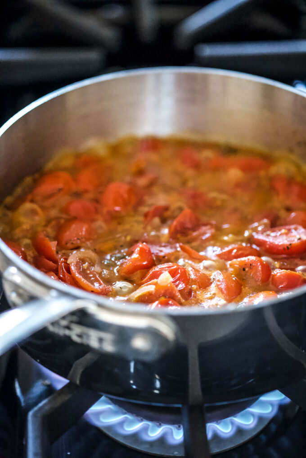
In three-dimensional space, how far apart are the halved cherry tomato near (173, 274) and the spot at (215, 85), in cm?
21.0 cm.
In three-dimensional space, how far apart are the spot at (173, 236) and the spot at (180, 86), in cm?
15.4 cm.
Does the halved cherry tomato near (173, 274) lie beyond 96 cm of the camera? True or false?
False.
Please tell me the depth of the spot at (276, 121) as seen from the camera. (Unit: cm)
61.1 cm.
Find the depth of the spot at (215, 85). (Unit: cm)
61.5 cm.
What's the camera depth reading for the spot at (173, 236), in cm?
54.2 cm.
Tell me the distance from the viewpoint to the spot at (180, 86). (Unit: cm)
62.4 cm.
